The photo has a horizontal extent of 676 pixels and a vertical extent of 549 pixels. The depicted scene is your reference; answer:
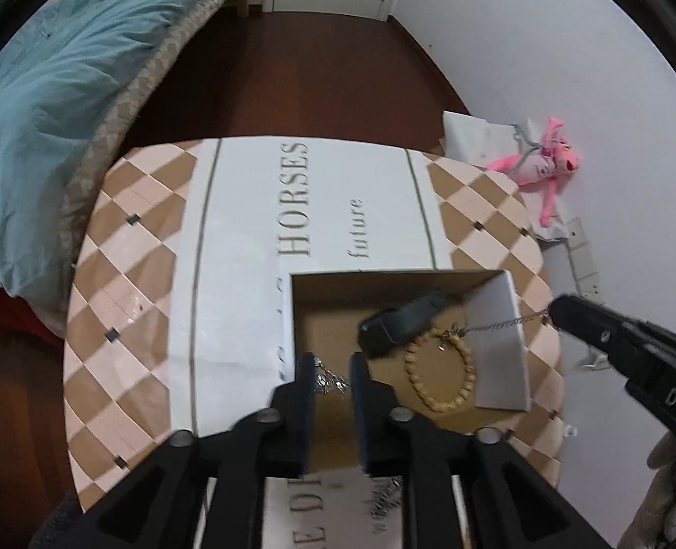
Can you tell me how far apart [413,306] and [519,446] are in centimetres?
22.2

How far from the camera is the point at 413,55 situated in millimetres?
1327

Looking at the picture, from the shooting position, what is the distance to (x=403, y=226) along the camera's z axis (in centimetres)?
28.4

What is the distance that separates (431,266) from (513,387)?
0.141m

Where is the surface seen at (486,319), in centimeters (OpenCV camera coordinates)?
(13.3, 3.9, 22.7)

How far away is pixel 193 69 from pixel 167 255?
1337 millimetres

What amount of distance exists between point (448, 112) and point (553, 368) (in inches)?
32.97

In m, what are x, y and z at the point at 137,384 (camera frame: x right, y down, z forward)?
(-0.171, 0.093, 0.184)

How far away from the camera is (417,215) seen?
293mm

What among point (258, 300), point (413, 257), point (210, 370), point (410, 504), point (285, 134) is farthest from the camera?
point (285, 134)

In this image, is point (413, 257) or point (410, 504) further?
point (413, 257)

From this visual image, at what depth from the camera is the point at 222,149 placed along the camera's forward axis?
11.01 inches

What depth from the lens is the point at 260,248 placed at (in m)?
0.248

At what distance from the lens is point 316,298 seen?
8.69 inches

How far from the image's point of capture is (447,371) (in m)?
0.237

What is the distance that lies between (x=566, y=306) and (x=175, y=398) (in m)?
0.277

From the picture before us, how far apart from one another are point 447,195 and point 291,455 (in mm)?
320

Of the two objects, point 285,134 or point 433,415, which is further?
point 285,134

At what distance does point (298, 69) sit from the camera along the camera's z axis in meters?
1.055

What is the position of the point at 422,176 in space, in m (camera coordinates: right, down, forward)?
(0.101, -0.117, 0.315)

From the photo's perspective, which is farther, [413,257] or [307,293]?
[413,257]

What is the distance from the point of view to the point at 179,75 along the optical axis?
0.939 metres

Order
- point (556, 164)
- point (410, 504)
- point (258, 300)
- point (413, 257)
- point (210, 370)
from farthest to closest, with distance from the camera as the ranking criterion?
point (556, 164), point (413, 257), point (258, 300), point (210, 370), point (410, 504)
